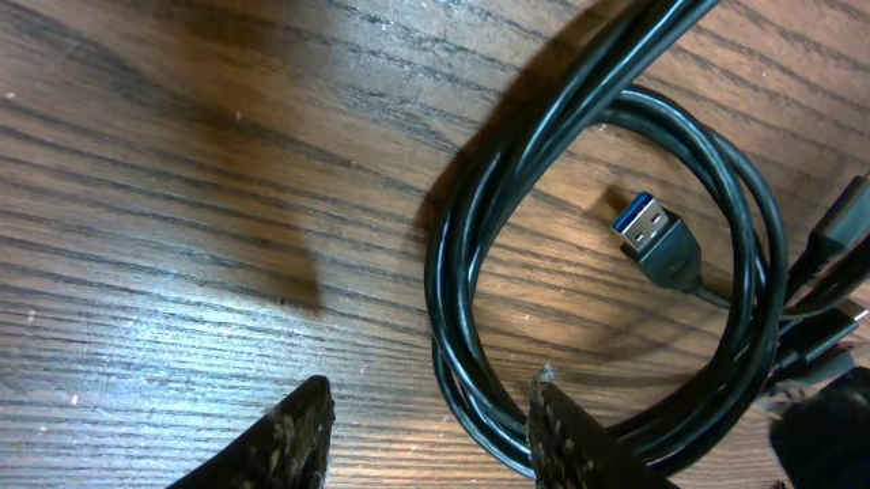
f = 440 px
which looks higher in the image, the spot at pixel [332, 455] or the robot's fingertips The robot's fingertips are higher in the image.
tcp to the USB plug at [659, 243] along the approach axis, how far About 0.033m along the axis.
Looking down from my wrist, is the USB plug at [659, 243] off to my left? no
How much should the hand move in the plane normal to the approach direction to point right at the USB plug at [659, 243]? Move the gripper 0.059m right and 0.022m up.
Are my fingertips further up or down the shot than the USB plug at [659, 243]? The fingertips are further down in the shot.
